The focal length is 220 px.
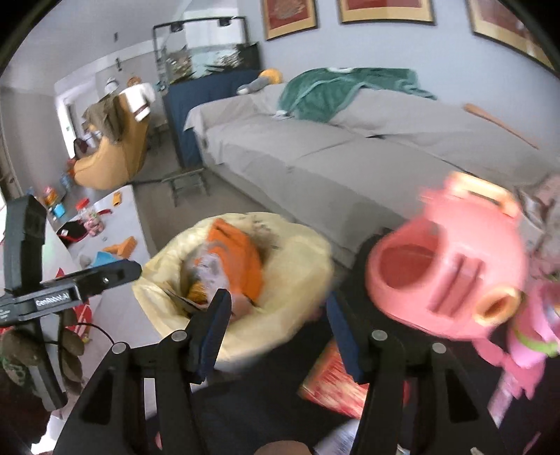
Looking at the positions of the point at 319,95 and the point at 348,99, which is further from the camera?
the point at 319,95

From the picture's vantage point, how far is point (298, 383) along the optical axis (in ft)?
0.62

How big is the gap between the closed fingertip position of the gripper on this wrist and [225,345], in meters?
0.13

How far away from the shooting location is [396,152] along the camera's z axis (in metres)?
0.82

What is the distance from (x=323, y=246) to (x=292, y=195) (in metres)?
0.67

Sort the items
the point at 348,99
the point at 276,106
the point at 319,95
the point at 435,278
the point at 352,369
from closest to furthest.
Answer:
the point at 352,369 → the point at 435,278 → the point at 348,99 → the point at 319,95 → the point at 276,106

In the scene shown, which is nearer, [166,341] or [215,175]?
[166,341]

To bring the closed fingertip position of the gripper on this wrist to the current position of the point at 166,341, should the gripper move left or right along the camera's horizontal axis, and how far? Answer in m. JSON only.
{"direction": "left", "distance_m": 0.045}

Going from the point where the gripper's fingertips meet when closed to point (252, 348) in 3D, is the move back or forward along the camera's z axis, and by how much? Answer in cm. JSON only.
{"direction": "forward", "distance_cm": 8.0}

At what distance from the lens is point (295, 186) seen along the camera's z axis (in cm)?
86.5

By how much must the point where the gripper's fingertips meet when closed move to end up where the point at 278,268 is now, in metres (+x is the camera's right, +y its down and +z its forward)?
(-0.001, 0.001, 0.132)

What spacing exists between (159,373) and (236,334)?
17.4 cm

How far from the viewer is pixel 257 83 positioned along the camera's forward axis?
154.9 centimetres

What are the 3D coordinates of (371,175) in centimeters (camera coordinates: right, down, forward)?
(32.4, -21.7, 68.1)

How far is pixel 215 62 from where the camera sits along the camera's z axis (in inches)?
60.04

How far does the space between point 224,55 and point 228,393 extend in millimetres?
2451

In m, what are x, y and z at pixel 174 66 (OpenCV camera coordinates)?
(-0.947, -1.554, 1.311)

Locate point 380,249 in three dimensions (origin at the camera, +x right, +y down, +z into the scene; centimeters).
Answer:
(14.3, 1.5, 27.8)

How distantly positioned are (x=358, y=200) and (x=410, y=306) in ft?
1.56

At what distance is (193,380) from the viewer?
0.06 meters

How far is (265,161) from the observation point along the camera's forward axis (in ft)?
3.19

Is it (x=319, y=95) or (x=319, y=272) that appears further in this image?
(x=319, y=95)

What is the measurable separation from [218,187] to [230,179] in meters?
0.19

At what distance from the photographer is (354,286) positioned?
11.07 inches

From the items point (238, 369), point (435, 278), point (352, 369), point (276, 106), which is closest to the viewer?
point (352, 369)

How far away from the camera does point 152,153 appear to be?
2.88 meters

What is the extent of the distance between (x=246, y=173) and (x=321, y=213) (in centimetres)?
57.7
